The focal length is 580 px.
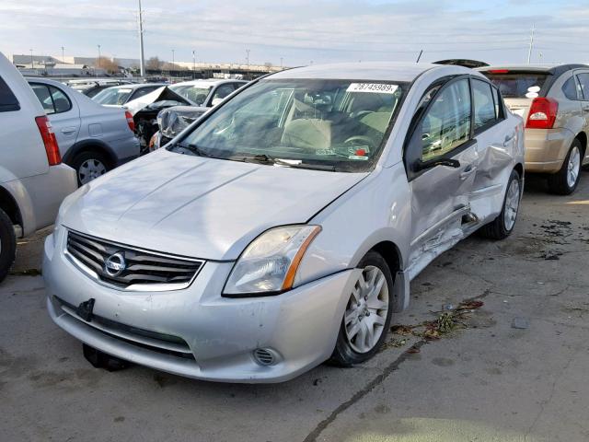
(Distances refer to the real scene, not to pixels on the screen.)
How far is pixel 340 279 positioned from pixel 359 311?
405 mm

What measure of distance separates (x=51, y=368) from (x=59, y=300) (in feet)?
1.29

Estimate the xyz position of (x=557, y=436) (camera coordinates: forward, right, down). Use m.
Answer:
(2.69, 1.23, 1.00)

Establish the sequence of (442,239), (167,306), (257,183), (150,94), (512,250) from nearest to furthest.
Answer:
(167,306) < (257,183) < (442,239) < (512,250) < (150,94)

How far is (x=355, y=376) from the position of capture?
124 inches

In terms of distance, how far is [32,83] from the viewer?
22.5 feet

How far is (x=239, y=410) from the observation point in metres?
2.86

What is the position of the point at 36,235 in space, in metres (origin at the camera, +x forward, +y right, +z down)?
(5.88, -2.63, 0.15)

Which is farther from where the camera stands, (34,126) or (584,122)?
(584,122)

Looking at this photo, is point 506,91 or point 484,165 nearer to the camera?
point 484,165

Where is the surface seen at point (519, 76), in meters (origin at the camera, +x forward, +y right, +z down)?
(7.73, 3.01, -1.93)

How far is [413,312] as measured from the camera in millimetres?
4062

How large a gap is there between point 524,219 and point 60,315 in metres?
5.27

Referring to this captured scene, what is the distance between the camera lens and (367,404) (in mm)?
2910

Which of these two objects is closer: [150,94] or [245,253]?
[245,253]

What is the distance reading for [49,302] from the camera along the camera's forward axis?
332 centimetres

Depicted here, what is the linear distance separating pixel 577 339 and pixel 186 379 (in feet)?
8.05

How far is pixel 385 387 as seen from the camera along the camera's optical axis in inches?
121

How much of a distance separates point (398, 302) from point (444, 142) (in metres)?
1.32

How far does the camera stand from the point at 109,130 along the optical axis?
751cm

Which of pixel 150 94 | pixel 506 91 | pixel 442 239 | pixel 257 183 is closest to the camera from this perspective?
pixel 257 183

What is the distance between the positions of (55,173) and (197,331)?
274cm

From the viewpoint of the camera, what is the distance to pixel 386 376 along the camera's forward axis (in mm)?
3178
